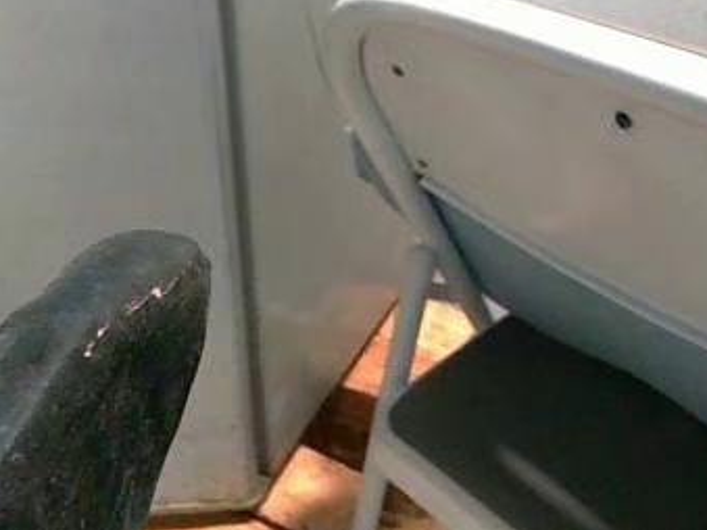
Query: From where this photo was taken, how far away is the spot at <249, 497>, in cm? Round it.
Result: That's 81cm.
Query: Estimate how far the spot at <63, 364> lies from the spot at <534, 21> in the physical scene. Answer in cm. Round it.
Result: My estimate is 30cm.
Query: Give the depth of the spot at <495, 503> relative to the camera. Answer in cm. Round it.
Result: Its depth is about 56cm.
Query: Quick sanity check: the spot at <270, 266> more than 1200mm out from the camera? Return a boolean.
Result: false
